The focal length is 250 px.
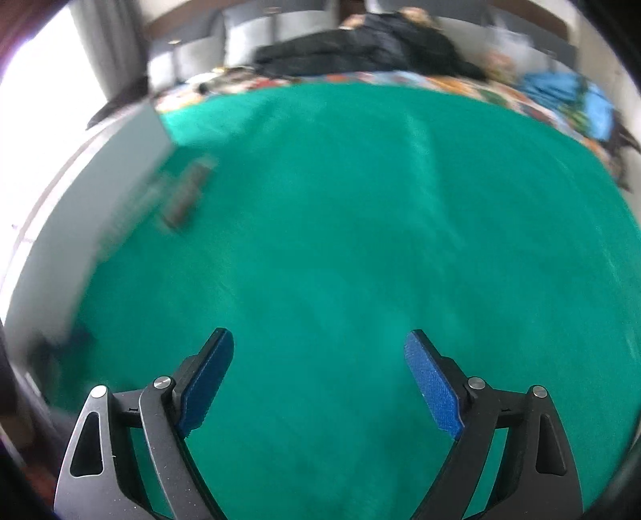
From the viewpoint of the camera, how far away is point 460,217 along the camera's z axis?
0.181 metres

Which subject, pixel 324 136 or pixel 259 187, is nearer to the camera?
pixel 259 187

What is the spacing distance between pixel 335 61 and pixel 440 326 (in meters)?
0.846

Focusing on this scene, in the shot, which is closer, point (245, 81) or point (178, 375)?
point (178, 375)

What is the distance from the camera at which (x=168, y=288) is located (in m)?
0.184

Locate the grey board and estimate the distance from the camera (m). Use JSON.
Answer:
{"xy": [132, 159], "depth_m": 0.259}

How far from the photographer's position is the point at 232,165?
0.852ft

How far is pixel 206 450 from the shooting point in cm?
11.6

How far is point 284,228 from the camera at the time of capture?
198mm

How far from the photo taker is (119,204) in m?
0.254

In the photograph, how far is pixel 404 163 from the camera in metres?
0.222

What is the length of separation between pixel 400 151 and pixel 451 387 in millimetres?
235

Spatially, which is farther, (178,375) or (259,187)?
(259,187)

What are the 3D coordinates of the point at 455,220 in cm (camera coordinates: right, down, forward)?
(11.5, -3.7, 18.0)

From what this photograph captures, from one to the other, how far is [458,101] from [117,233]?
55.1 cm

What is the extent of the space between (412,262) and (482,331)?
71mm

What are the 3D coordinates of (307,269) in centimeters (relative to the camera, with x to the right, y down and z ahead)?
(-0.7, 0.4, 17.5)

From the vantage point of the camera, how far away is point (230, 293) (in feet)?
0.571
